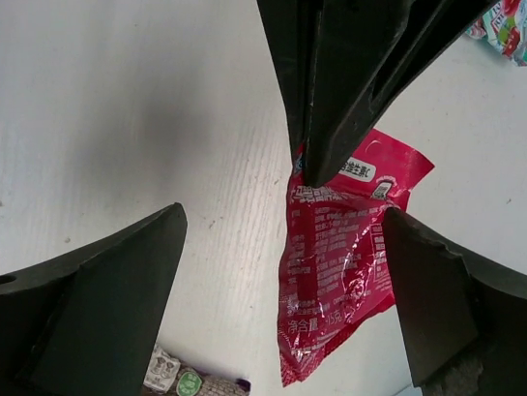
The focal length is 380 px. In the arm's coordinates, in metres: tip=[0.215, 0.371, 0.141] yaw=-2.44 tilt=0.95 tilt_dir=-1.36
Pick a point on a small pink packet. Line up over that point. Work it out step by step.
Small pink packet: pixel (338, 254)
Spot straight below the gripper: (283, 214)
Error right in the picture ≈ 0.015 m
Error up in the picture ≈ -0.014 m
Picture right, in the arm's axes = (cos(yaw), sin(yaw)) = (cos(-2.44), sin(-2.44)) = (-0.764, -0.645)
Picture up, in the arm's axes = (-sin(yaw), cos(yaw)) = (0.645, -0.764)
Move = error right × picture right + error up × picture up = 0.015 × (-0.764, -0.645) + (-0.014) × (0.645, -0.764) = (-0.020, 0.001) m
Target = tip + move = (0.215, 0.371) + (-0.020, 0.001) = (0.195, 0.372) m
Distance to move = √((-0.020)² + 0.001²) = 0.02002 m
Already lined up (within 0.02 m)? 0.02002 ≥ 0.02, so no
